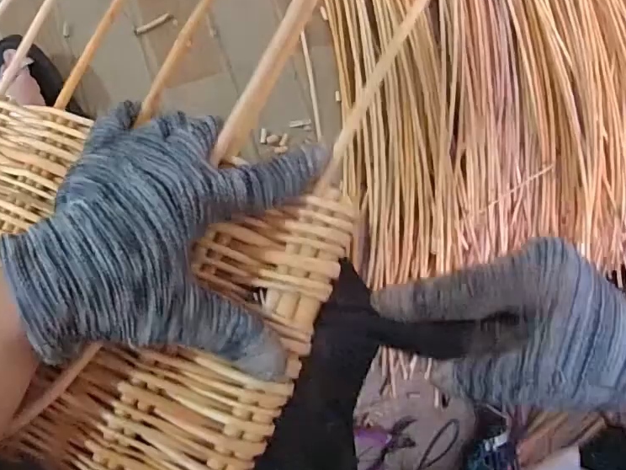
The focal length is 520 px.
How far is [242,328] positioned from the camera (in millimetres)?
211

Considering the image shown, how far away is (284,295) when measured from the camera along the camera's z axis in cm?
23.3

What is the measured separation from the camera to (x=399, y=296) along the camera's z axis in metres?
0.227

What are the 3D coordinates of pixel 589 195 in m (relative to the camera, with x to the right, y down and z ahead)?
(0.372, -0.047, 0.616)

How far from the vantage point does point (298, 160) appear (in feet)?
0.767

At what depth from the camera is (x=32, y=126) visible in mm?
272

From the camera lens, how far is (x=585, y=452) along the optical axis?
11.02 inches

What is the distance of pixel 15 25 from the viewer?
622mm

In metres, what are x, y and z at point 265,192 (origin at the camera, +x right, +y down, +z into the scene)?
(-0.021, -0.018, 0.224)

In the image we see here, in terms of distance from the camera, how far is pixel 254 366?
0.692ft

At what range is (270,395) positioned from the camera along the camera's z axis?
0.226m

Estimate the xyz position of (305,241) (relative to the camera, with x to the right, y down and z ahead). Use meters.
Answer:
(-0.003, 0.003, 0.238)
